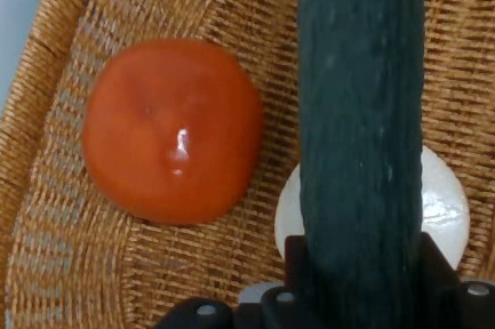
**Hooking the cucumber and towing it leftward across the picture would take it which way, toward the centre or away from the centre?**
toward the centre

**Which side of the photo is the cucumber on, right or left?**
right

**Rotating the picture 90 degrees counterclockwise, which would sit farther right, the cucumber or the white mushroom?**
the white mushroom

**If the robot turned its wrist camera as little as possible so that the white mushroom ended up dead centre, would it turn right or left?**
right

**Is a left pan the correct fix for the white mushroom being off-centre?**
no

